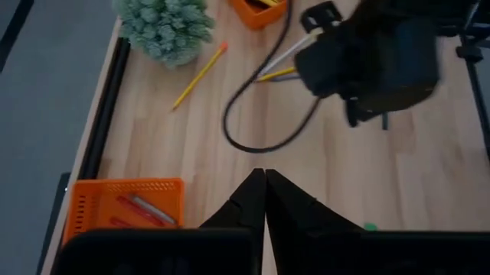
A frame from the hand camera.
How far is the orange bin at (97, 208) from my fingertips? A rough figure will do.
Measured from the fingertips, the orange bin at (97, 208) is 15 in away.

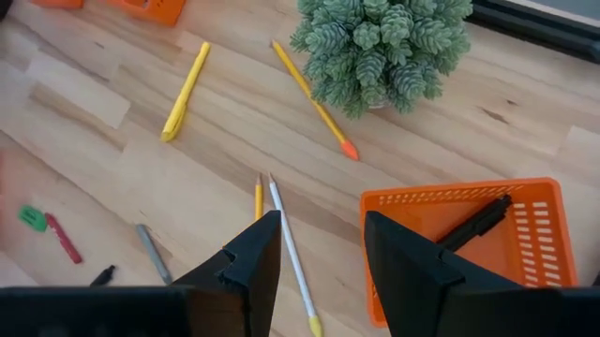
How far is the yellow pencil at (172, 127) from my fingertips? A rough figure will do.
Measured from the fingertips, the yellow pencil at (172, 127) is 13 in away.

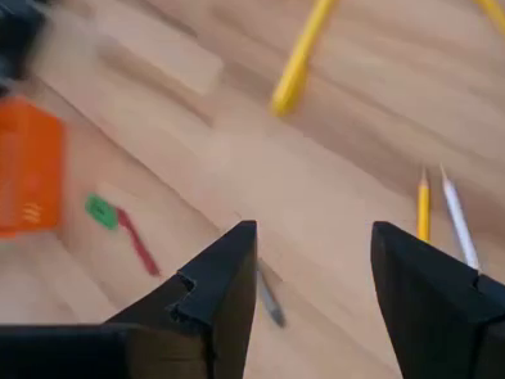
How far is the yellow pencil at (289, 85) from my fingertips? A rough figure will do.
Measured from the fingertips, the yellow pencil at (289, 85) is 10 in away.

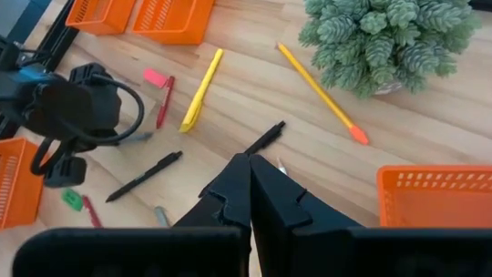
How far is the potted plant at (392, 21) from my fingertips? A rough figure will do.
Measured from the fingertips, the potted plant at (392, 21) is 7 in away.

